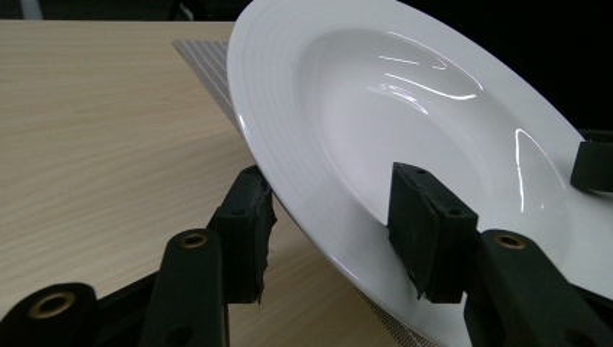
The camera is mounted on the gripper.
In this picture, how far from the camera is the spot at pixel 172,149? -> roughly 26.4 centimeters
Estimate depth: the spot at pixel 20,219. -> roughly 19.0 centimeters
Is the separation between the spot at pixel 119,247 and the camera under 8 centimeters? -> nope
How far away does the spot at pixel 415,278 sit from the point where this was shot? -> roughly 8.0 centimeters
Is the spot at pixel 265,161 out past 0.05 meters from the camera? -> yep
